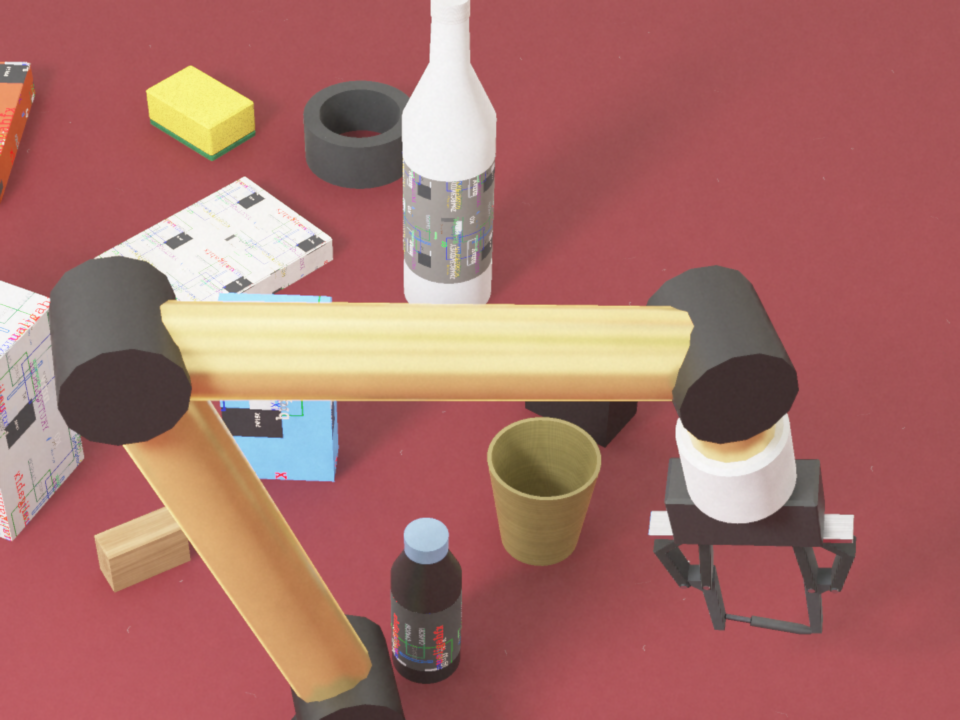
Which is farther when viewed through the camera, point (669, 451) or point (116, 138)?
point (116, 138)

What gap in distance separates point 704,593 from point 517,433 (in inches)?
8.99

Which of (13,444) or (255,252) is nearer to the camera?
(13,444)

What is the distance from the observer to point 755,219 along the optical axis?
1743 mm

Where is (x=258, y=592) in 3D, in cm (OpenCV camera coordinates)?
(-13.0, 13.6, 111.1)

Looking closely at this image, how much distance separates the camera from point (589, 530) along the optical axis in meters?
1.463

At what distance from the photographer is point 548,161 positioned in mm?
1800

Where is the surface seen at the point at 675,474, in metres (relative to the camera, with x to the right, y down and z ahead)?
(0.120, 0.070, 1.166)

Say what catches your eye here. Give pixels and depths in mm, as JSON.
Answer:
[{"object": "sponge", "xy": [201, 113], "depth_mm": 1777}, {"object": "plug", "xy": [771, 624], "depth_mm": 1289}]

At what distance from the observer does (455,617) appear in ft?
4.330

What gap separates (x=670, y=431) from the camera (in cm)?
154.3

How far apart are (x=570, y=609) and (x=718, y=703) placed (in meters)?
0.132

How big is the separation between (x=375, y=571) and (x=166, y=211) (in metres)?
0.472

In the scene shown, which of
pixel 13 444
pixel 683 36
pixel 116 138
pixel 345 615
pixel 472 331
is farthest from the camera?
pixel 683 36

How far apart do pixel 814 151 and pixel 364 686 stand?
83.9 cm

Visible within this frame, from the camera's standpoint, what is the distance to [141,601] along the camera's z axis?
140.4cm

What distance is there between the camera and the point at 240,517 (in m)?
1.067

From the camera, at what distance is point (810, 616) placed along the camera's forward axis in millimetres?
1264
